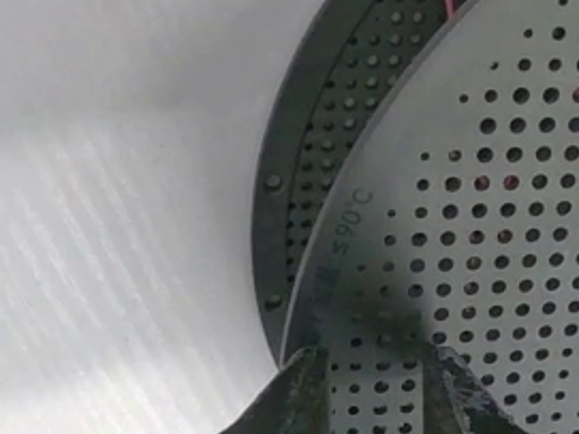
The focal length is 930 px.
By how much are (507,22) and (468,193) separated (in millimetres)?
29

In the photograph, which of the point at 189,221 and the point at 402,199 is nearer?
the point at 402,199

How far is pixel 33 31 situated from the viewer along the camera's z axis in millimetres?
190

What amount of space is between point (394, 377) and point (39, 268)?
89 millimetres

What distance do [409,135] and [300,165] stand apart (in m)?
0.065

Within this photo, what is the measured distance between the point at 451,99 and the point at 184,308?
0.100 meters

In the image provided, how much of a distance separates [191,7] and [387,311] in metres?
0.078

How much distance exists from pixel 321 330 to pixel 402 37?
0.074m

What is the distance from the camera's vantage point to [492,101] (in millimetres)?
144

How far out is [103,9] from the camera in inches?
7.50

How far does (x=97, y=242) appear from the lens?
20.9 centimetres

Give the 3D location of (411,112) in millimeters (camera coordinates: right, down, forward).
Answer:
(20, -16, 143)

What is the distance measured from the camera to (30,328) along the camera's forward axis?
21.5cm

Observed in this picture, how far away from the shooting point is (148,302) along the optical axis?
0.217 metres

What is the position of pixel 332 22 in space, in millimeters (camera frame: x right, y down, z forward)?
(10, -41, 196)

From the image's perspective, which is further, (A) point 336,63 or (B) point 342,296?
(A) point 336,63

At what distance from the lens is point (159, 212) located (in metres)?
0.209

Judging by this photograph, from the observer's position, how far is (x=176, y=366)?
225 millimetres

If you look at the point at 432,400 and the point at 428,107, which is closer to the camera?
the point at 432,400

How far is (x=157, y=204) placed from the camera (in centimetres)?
20.8

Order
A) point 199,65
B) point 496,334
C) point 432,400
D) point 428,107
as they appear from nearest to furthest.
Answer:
point 432,400, point 428,107, point 496,334, point 199,65

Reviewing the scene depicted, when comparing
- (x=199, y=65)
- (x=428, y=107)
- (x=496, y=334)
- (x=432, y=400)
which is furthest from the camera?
(x=199, y=65)

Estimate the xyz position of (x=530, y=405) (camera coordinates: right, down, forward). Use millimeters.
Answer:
(47, 37, 170)
